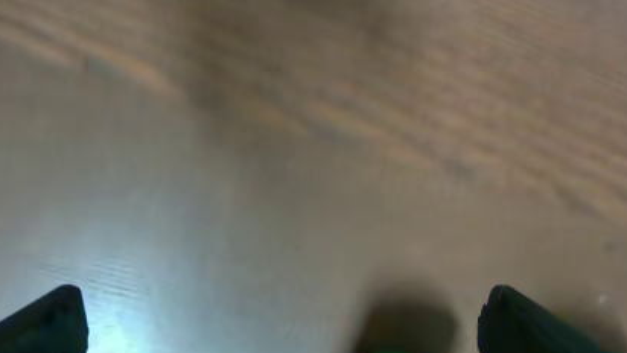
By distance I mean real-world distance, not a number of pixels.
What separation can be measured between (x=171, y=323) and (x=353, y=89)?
0.558 ft

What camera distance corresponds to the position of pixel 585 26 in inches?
13.08

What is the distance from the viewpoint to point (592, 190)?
33.6 centimetres

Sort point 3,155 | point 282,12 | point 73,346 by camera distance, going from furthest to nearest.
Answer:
point 282,12 → point 3,155 → point 73,346

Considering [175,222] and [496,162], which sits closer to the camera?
[175,222]

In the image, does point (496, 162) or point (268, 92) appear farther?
point (496, 162)

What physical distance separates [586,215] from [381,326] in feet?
0.511

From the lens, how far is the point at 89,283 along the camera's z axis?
0.868 ft

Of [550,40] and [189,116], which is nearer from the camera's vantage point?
[189,116]

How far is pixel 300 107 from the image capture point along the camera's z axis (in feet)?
0.948

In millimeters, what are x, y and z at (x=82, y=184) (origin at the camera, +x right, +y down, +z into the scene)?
(-125, 5, 262)

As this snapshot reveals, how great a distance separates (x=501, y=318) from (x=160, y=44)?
236mm

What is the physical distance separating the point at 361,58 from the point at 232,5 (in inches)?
3.27

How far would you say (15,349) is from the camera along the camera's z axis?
0.071 m

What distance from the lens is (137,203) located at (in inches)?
10.60

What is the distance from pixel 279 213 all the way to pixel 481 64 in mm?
159

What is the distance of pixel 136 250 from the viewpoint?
0.885 ft

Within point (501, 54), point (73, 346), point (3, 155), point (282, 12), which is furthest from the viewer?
point (501, 54)

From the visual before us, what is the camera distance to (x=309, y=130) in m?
0.291

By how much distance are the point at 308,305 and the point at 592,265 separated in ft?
0.628

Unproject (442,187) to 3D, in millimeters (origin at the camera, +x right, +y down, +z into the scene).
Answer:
(79, 7, 311)

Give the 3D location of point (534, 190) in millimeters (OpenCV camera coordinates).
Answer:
(141, 9, 326)

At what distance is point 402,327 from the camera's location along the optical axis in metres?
0.307
